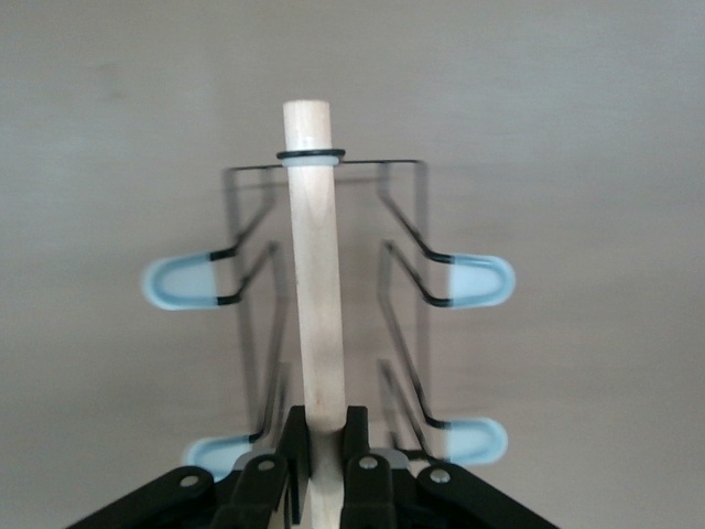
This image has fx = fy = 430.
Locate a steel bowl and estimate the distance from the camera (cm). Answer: no steel bowl visible
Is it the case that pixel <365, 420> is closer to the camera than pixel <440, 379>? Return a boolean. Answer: true
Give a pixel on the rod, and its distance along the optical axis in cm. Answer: <313, 276>, 12.8 cm
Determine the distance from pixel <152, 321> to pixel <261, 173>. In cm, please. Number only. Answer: 17.8
